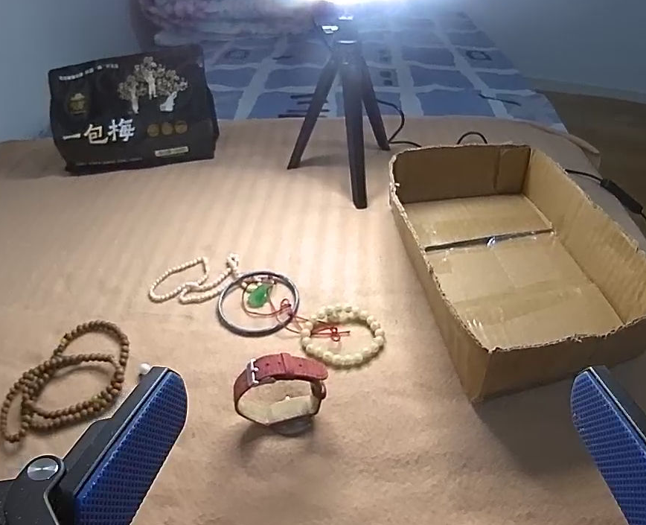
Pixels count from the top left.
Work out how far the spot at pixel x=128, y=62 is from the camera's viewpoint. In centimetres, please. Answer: 51.1 cm
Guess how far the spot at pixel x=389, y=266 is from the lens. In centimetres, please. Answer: 41.1 cm
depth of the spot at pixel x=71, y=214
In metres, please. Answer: 0.509 m
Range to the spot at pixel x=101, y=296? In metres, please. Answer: 0.402 m
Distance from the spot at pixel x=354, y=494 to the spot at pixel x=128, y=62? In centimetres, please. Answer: 54.1 cm
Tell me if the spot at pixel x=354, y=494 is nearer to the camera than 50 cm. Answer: yes
